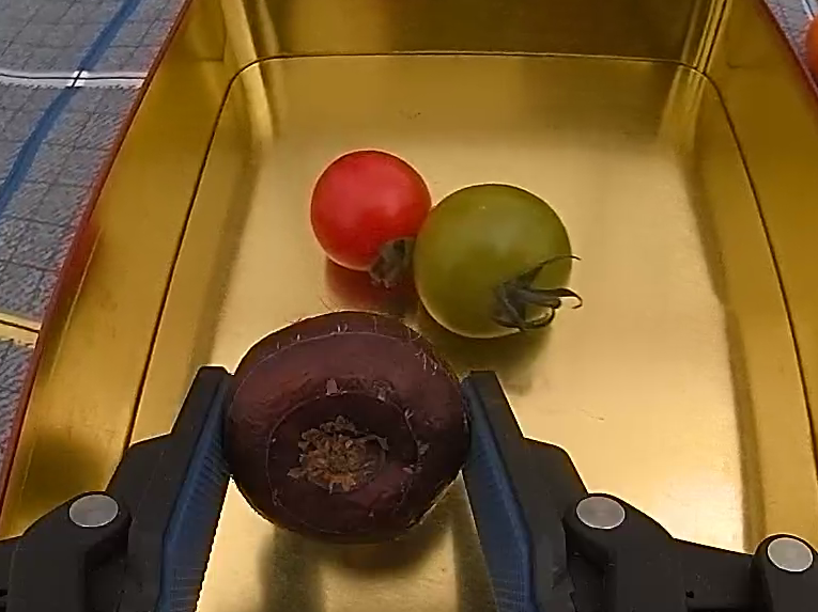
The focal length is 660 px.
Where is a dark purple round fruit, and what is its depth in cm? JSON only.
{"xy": [348, 443], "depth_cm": 9.6}
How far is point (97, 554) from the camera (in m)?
0.067
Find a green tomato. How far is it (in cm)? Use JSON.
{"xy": [492, 259], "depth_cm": 14.1}
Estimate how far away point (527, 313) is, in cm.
14.1
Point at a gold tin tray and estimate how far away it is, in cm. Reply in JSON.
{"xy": [802, 240], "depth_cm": 14.4}
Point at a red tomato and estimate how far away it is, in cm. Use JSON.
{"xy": [369, 208], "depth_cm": 16.1}
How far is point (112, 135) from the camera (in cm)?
22.8
